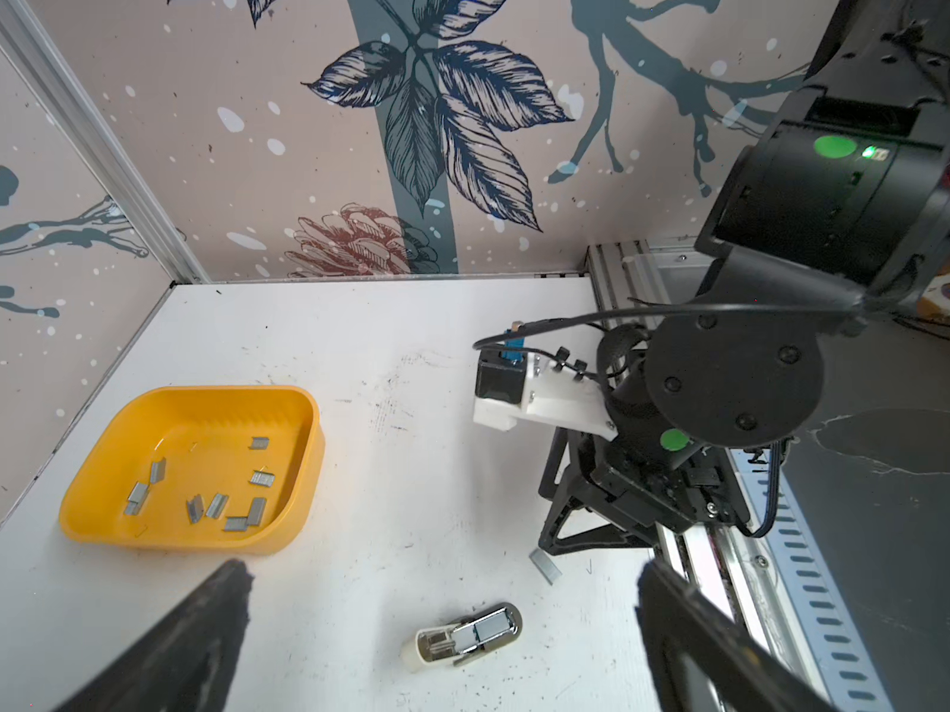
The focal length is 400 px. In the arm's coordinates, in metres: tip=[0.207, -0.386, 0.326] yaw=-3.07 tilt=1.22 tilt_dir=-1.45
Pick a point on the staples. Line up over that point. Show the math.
Staples: pixel (255, 512)
Going straight down, the gripper lands at: (490, 697)
Gap right in the picture ≈ -0.236 m
Gap up in the picture ≈ 0.148 m
Picture right, in the arm's axes = (cos(yaw), sin(yaw)) = (cos(-3.07), sin(-3.07)) = (-0.997, -0.072)
Picture up, in the arm's axes = (-sin(yaw), cos(yaw)) = (0.072, -0.997)
Move = gap right · picture right + gap up · picture up = -0.236 · (-0.997, -0.072) + 0.148 · (0.072, -0.997) = (0.246, -0.131) m
New position = tip + move = (0.207, -0.386) + (0.246, -0.131) = (0.453, -0.517) m
Length of the move = √(0.246² + (-0.131)²) = 0.279 m
Already lined up (within 0.02 m)? 0.279 ≥ 0.02, so no
